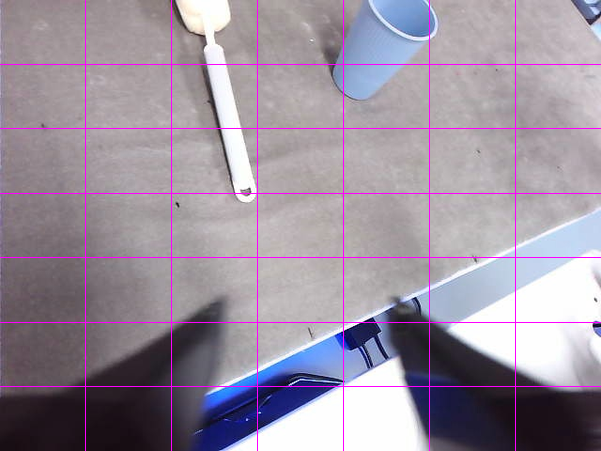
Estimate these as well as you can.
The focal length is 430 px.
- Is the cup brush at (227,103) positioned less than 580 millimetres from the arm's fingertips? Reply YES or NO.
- YES
